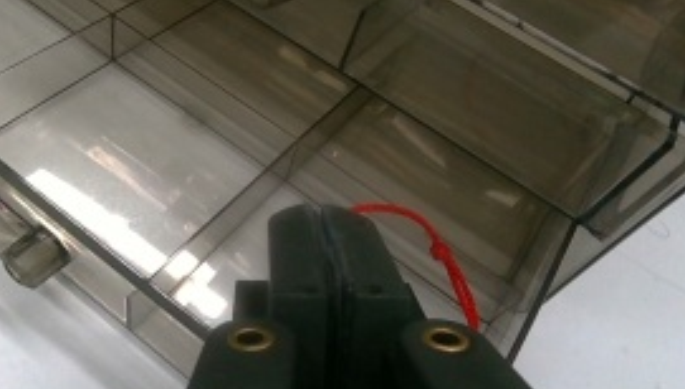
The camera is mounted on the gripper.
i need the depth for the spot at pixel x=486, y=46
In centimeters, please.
Roughly 13 cm.
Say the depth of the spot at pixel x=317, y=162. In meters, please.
Roughly 0.18 m.
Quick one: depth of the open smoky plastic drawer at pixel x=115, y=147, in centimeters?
Roughly 16 cm.
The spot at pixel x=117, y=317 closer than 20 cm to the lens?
Yes.
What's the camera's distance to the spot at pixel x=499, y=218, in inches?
Roughly 7 in.
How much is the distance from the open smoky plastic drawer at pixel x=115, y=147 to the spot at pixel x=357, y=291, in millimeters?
Roughly 112 mm.
